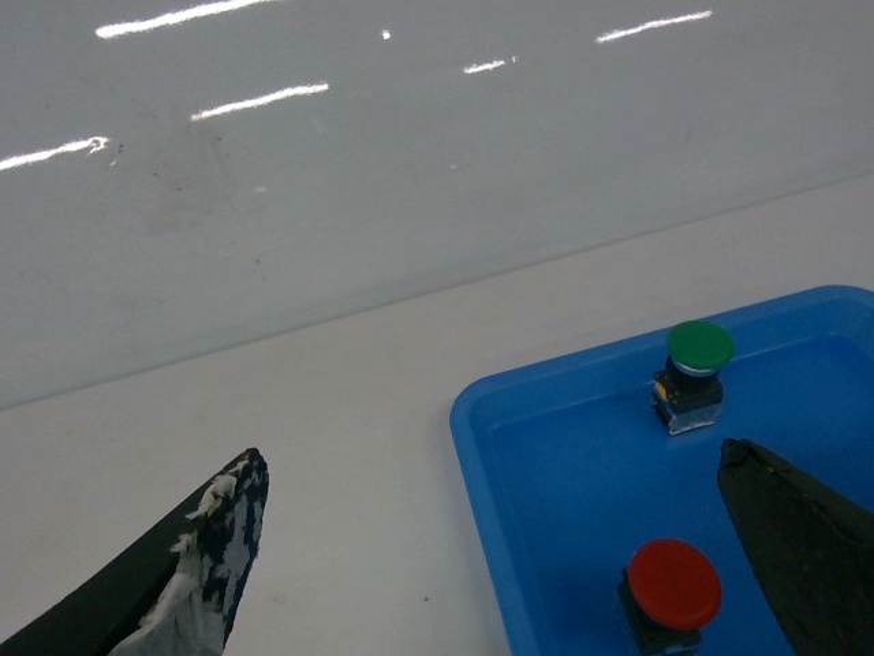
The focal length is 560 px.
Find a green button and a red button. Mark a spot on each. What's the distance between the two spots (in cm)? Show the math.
Green button: at (699, 345), depth ≈ 33.2 cm
Red button: at (672, 577), depth ≈ 24.2 cm
Offset across the image ≈ 11.4 cm
Depth offset = 33.2 − 24.2 = 9.0 cm
Total distance = √(offset across the image² + depth offset²) = √(11.4² + 9.0²) = 14.5 cm
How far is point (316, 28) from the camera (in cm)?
42.1
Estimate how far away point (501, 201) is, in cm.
51.7
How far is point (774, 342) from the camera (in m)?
0.41
